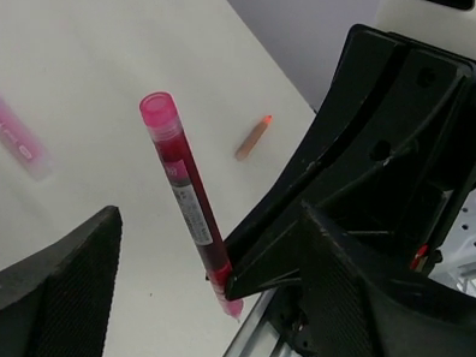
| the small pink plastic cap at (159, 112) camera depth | 4.9 in |
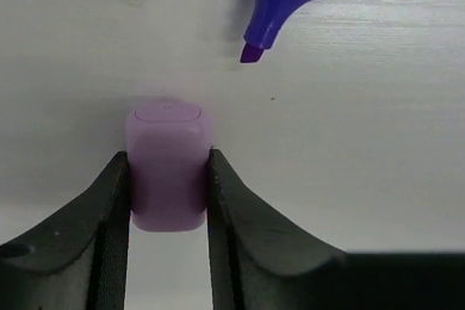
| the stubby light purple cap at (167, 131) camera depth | 4.9 in |
